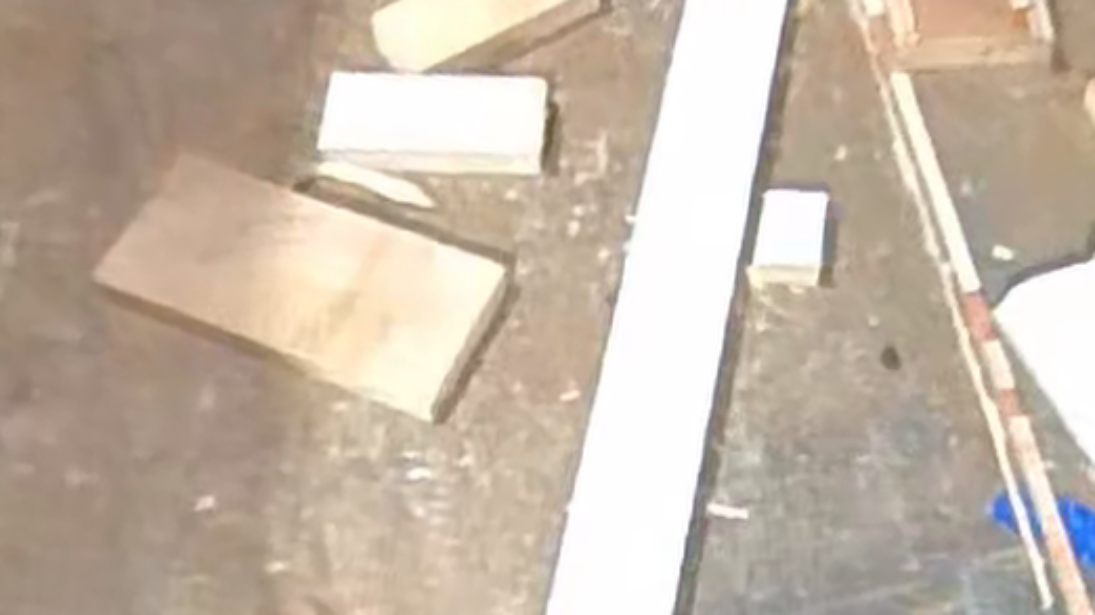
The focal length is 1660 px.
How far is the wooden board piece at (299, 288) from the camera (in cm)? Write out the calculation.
Opposite edges: (134, 214), (481, 351)
Real size: about 15.5 cm
Apparent size = sqrt((481 - 134)^2 + (351 - 214)^2) = 373 px
Distance from the camera = focal length * real size / apparent size = 1660 * 15.5 / 373 = 69.0 cm
